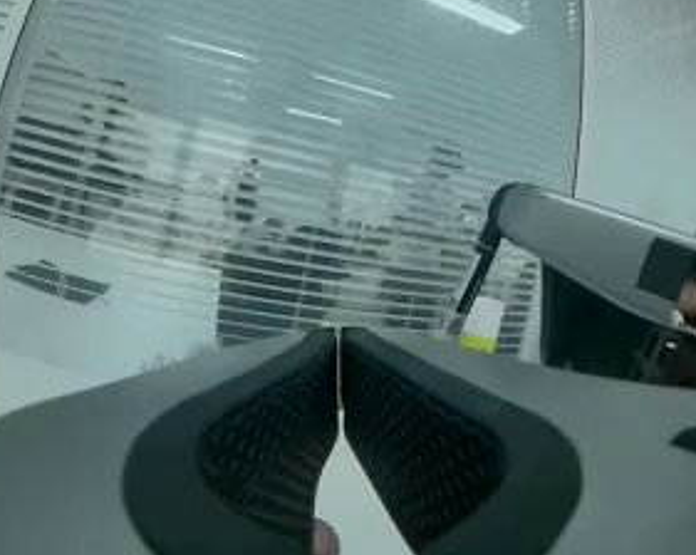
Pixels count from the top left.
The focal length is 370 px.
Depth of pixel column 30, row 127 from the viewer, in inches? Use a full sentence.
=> Measured from the camera, pixel column 30, row 127 is 16.5 in away.
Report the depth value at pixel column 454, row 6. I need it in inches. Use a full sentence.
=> The distance from the camera to pixel column 454, row 6 is 22.2 in.
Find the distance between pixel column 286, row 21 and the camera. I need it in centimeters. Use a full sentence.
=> Looking through the camera, pixel column 286, row 21 is about 49.0 cm away.
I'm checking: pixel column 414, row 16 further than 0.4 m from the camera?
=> Yes
